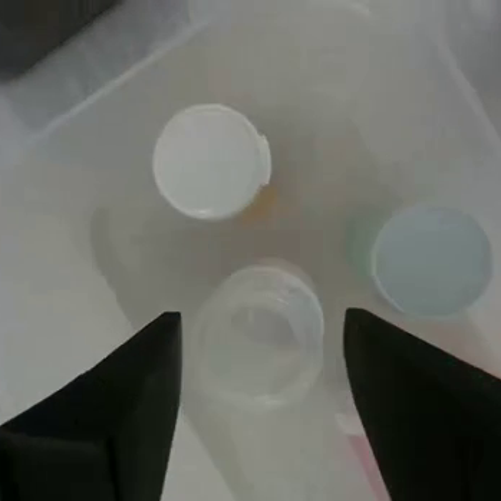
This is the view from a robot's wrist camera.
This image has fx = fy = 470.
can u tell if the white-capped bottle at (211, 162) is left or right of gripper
Left

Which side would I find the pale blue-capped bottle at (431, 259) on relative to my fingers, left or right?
Right

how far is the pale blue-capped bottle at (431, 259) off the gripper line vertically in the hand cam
2 cm up

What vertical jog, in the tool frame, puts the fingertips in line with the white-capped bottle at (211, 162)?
4 cm up

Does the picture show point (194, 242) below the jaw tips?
No

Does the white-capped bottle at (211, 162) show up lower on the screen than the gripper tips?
No

